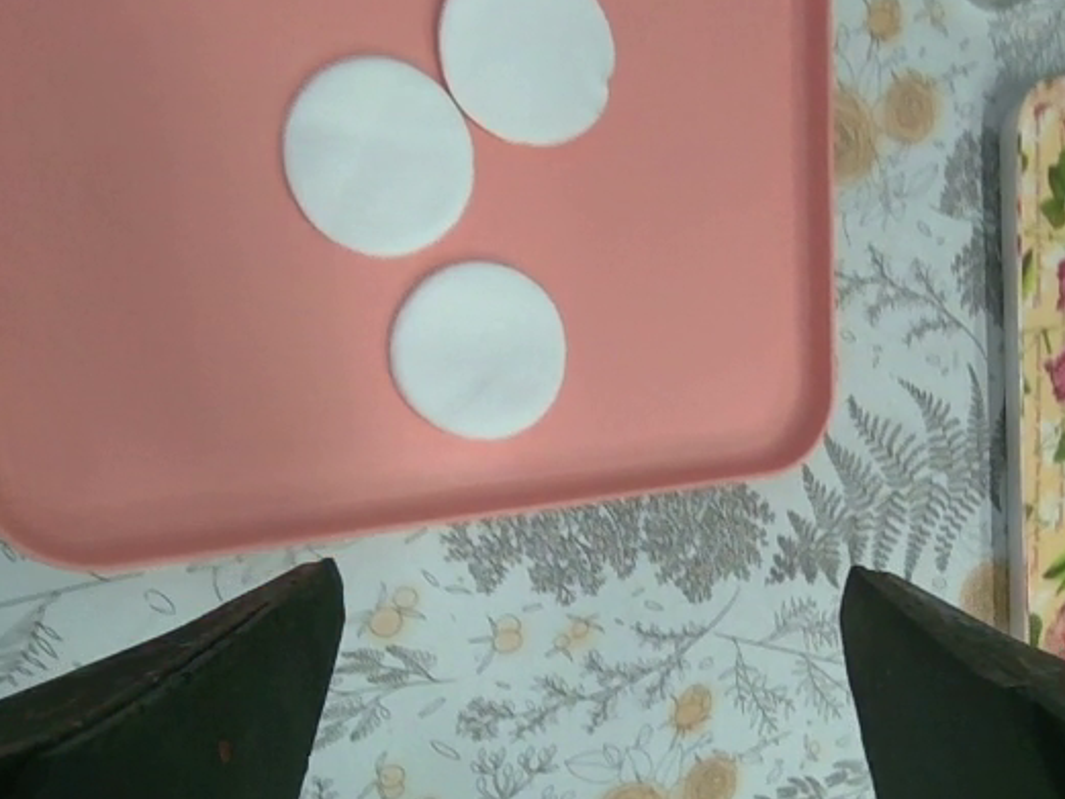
How about the white disc at x=375, y=135, does it exceed 4 inches across?
a) No b) Yes
Answer:
a
